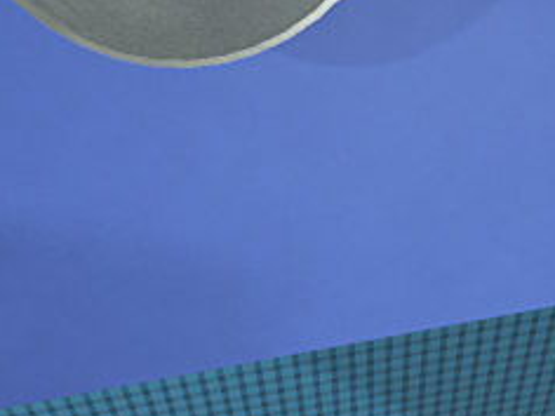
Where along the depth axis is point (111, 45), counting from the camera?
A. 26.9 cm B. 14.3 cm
A. 26.9 cm
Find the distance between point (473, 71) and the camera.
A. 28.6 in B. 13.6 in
B. 13.6 in
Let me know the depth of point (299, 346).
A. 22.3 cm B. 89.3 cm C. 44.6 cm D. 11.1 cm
C. 44.6 cm
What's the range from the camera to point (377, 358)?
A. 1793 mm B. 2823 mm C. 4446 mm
A. 1793 mm
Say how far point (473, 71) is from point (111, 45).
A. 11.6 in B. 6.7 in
B. 6.7 in
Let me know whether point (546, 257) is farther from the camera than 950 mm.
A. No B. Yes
A. No
